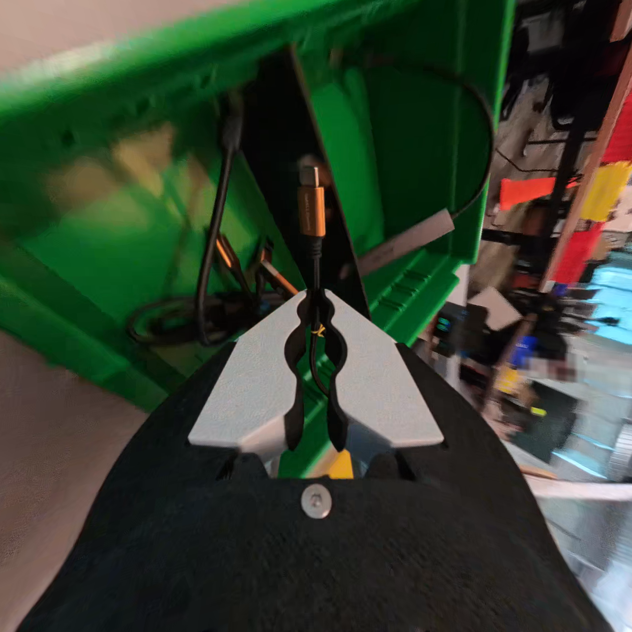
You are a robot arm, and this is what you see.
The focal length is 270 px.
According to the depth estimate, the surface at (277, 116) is 12.8 cm from the camera.
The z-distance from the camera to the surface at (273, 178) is 16.7 cm.
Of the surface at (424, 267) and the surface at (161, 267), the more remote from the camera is the surface at (424, 267).
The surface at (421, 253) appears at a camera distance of 29.4 cm.
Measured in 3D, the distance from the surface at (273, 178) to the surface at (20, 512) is 25.9 cm.
